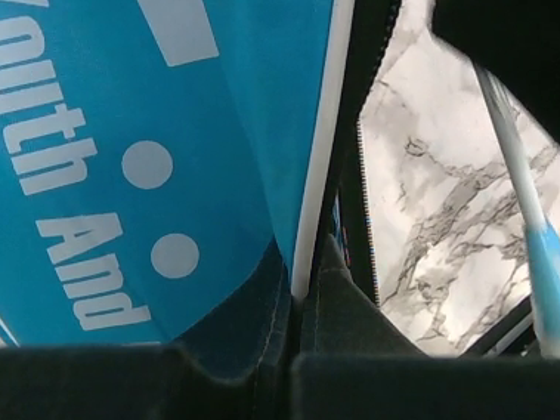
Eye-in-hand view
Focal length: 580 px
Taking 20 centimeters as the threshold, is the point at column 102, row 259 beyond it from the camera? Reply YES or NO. NO
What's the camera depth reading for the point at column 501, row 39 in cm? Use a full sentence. The point at column 501, row 39 has a depth from the camera of 13.8 centimeters.
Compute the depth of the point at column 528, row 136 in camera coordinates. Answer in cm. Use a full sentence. The point at column 528, row 136 lies at roughly 29.6 centimeters from the camera.
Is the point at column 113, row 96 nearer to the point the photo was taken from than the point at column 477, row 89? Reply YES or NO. YES
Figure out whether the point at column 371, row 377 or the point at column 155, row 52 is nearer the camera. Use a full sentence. Looking at the point at column 155, row 52 and the point at column 371, row 377, the camera sits closer to the point at column 371, row 377.
